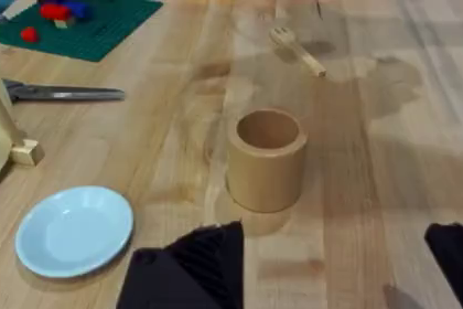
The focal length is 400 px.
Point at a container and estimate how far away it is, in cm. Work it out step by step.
Position in the image: (74, 227)
Endpoints: (17, 231), (131, 231)
Span in the image = 131 − 17 = 114 px
Actual span ≈ 7.8 cm
Distance from the camera = focal length × actual span ÷ span in the image = 400 × 7.8 ÷ 114 = 27.4 cm
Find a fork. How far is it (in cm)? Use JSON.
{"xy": [298, 50], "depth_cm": 45.9}
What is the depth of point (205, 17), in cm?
52.3
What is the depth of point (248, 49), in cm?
46.8
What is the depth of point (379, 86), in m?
0.417
